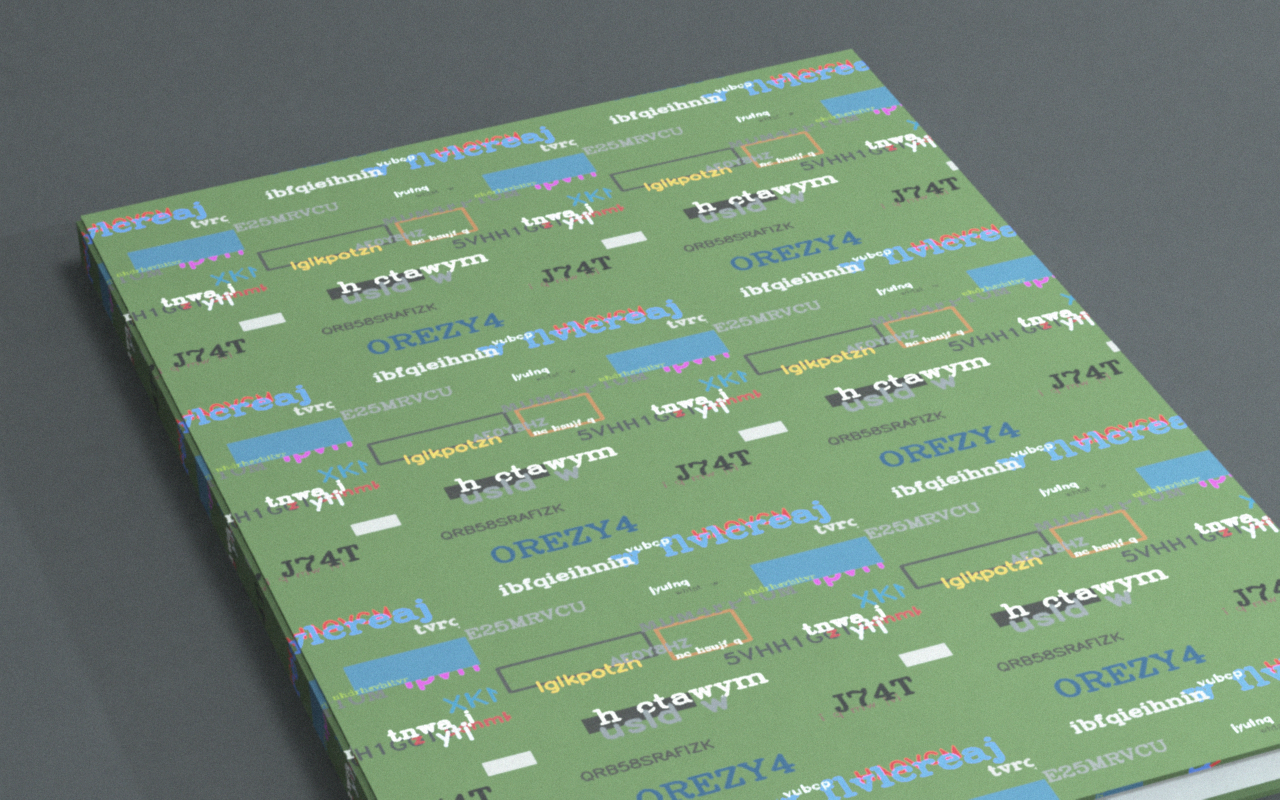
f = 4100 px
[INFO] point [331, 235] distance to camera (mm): 754
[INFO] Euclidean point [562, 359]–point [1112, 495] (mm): 103
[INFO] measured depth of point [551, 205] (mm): 760
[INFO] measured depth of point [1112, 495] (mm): 674
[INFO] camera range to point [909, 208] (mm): 754
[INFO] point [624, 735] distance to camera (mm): 626
